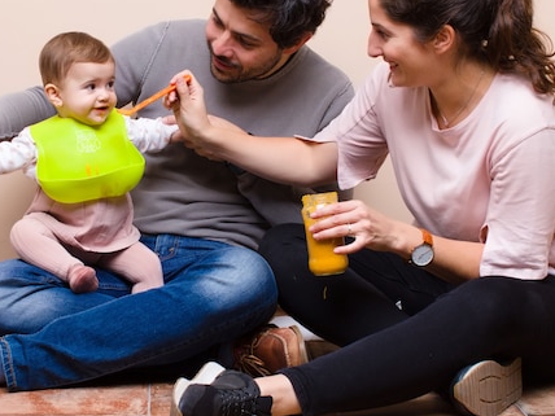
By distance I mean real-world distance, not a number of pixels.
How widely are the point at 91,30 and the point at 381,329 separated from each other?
1.15 m

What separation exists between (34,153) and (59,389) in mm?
507

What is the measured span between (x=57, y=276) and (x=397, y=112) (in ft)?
2.71

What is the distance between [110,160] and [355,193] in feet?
2.87

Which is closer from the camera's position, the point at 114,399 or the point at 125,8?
the point at 114,399

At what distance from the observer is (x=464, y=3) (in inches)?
77.1

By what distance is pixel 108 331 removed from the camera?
2.09 metres

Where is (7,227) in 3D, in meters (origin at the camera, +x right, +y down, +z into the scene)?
(-0.74, 0.05, 2.78)

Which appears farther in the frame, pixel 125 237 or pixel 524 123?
pixel 125 237

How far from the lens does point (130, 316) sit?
83.1 inches

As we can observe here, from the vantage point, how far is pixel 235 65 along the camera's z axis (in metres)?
2.31

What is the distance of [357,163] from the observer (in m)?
2.35

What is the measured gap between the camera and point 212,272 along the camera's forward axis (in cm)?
221

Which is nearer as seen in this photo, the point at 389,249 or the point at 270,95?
the point at 389,249

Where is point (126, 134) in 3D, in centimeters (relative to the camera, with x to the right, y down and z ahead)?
(-34, -17, 229)

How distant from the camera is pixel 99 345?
2100 millimetres

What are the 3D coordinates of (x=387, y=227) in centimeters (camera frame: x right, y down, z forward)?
(21, 4, 201)

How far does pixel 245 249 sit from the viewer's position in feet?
7.57

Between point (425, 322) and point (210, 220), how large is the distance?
2.24 feet

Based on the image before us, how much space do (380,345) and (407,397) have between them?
5.1 inches

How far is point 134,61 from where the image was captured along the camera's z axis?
2423 mm
